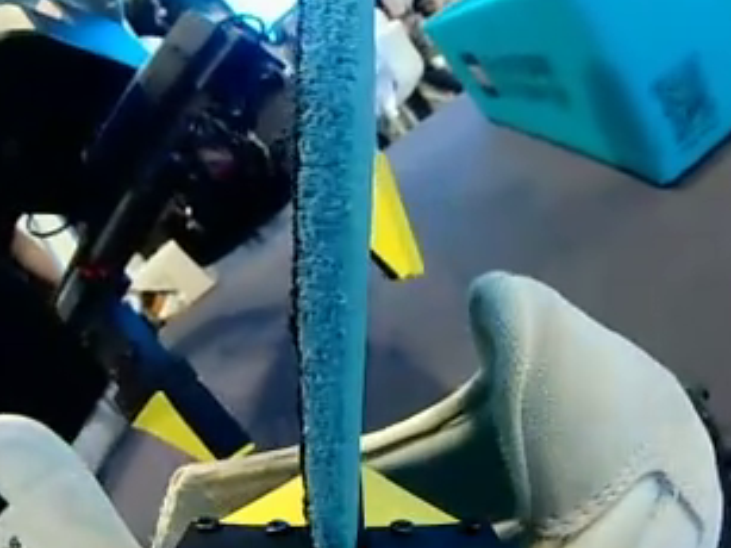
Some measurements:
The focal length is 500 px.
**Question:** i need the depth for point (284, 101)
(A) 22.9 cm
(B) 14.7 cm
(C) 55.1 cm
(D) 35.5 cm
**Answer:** (B) 14.7 cm

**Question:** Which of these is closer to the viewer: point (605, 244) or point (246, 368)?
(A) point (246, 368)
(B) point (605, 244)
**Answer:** (B) point (605, 244)

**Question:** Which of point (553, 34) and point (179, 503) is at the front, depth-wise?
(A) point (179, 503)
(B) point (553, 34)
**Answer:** (A) point (179, 503)

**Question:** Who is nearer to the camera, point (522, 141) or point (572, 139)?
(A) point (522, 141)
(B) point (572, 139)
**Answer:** (B) point (572, 139)

